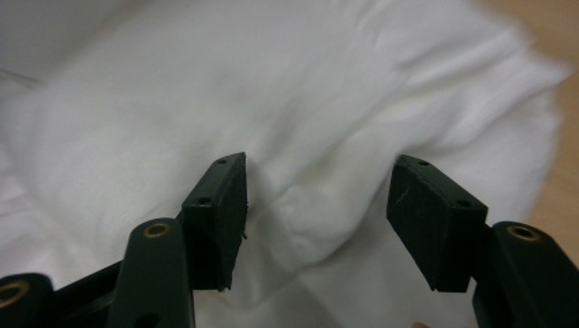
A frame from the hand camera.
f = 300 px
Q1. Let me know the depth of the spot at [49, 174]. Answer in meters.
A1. 0.135 m

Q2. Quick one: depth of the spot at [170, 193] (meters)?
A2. 0.123 m

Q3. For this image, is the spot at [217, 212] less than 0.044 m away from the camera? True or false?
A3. false

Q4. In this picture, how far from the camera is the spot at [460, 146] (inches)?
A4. 4.8 in

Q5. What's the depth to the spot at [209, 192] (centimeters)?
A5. 7.6 cm

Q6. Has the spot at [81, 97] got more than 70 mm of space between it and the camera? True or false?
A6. true

